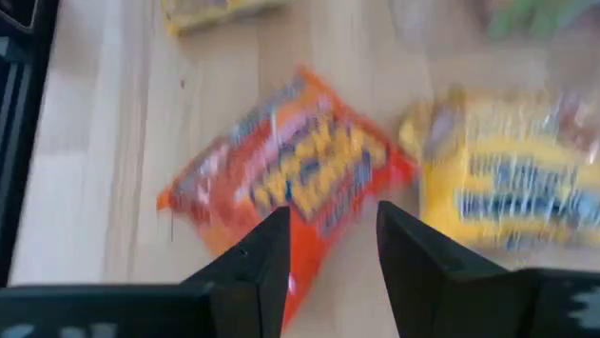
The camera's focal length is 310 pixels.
Quick one: depth of the surface at (x=216, y=73)? Use inches.
I'd estimate 10.1 inches.
which is deeper the surface at (x=449, y=285) or the surface at (x=234, y=54)
The surface at (x=234, y=54).
What's the range from the camera to the surface at (x=357, y=268)? Use inches.
Maybe 8.0 inches.
